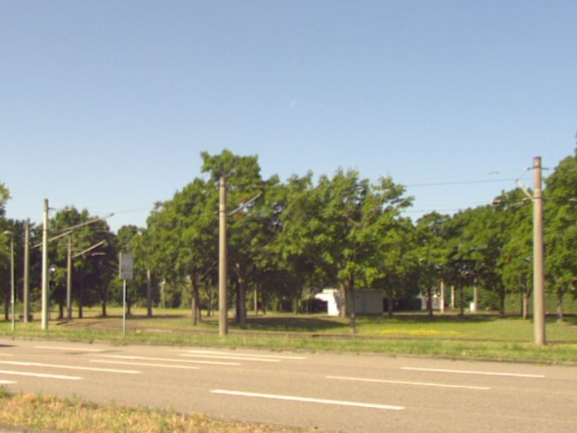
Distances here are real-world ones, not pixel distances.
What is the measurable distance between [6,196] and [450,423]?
65975 millimetres

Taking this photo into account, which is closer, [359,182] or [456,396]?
[456,396]

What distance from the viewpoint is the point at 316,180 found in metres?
44.8

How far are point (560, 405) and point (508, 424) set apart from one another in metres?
2.70

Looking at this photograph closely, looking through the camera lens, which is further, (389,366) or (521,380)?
(389,366)

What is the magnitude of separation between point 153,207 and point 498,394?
44.7 meters

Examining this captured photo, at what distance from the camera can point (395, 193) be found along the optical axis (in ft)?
144

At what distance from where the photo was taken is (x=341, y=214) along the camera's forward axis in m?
43.2

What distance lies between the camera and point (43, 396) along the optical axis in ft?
36.9

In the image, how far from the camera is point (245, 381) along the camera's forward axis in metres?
14.8

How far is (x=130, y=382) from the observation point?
14041mm

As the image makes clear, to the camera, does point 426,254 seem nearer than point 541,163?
No

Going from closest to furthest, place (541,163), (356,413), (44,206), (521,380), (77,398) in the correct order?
(356,413) < (77,398) < (521,380) < (541,163) < (44,206)

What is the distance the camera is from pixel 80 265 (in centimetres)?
7076

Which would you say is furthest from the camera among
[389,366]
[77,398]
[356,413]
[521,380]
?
[389,366]

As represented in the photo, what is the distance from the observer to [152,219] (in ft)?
183

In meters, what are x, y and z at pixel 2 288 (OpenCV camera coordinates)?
(-26.24, 6.29, 71.46)

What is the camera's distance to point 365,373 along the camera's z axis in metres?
17.6

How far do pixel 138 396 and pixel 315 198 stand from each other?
32.6 meters

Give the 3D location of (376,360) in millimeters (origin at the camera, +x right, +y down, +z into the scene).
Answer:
(2260, 3744, 22426)

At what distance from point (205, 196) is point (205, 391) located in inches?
1545

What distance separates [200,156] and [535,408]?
40.6m

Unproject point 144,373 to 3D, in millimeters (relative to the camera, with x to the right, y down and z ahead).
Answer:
(-2898, 3091, 16155)
